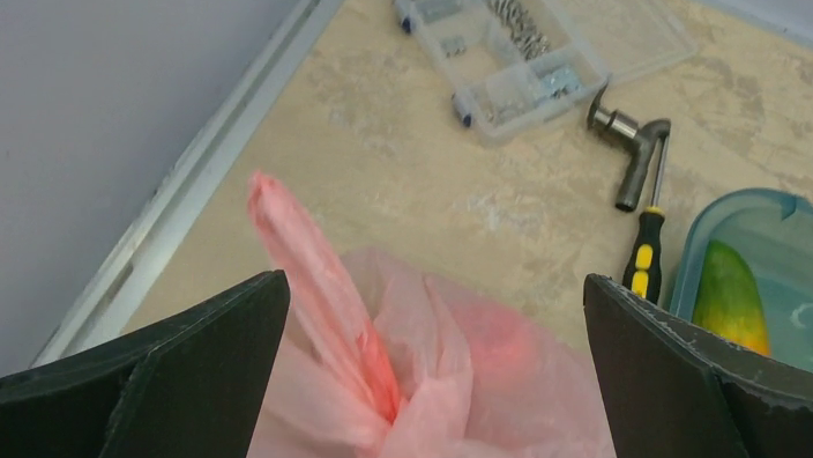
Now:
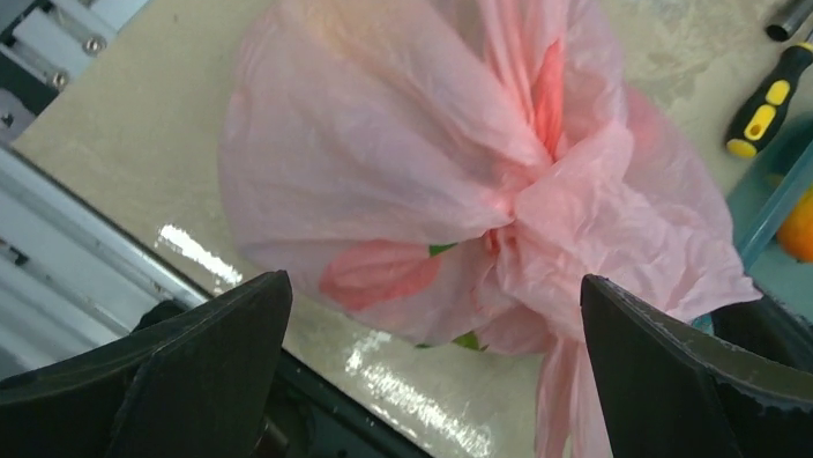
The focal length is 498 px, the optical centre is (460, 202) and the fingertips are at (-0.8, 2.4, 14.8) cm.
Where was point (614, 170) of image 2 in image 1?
[431, 428]
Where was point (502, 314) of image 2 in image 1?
out of view
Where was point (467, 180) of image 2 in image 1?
out of view
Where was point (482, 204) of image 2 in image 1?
out of view
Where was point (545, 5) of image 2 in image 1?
[337, 314]
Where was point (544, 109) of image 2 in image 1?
[376, 385]
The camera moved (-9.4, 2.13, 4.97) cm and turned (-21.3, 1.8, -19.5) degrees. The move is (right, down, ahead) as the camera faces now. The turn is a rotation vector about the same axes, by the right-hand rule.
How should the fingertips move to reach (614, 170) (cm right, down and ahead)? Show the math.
Same point in image 1: (431, 428)
Lens distortion: small
Without the rotation = (431, 428) rotated by (21.3, -1.8, 19.5) degrees = (380, 210)
Parallax in x = 380 - 614 = -234 px
Pixels from centre = 380 - 460 = -80 px
Depth = (focal length · move right - pixels from centre · move ahead) / parallax = (498 · (-9.4) - (-80) · 4.97) / (-234) = (-4681.2 - (-397.6)) / (-234) = -4283.6 / (-234) = 18.3 cm
Right of the camera = (x - centre x) · depth / focal length = (614 - 460) · 18.3 / 498 = 5.7 cm
Down from the camera = (y - centre y) · depth / focal length = (170 - 202) · 18.3 / 498 = -1.2 cm
Offset = (right, down, depth) - fingertips = (5.7, -1.2, 18.3) - (-0.8, 2.4, 14.8) = (6.5, -3.6, 3.5) cm
Is that point where the fingertips would close? no
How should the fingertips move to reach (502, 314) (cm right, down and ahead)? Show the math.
Same point in image 1: out of view, so can't triangulate
Depth by eye ≈ 23.7 cm
Right of the camera = (x - centre x) · depth / focal length = (502 - 460) · 23.7 / 498 = 2.0 cm
Down from the camera = (y - centre y) · depth / focal length = (314 - 202) · 23.7 / 498 = 5.3 cm
Offset = (right, down, depth) - fingertips = (2.0, 5.3, 23.7) - (-0.8, 2.4, 14.8) = (2.8, 2.9, 8.9) cm
Is that point where the fingertips would close? no
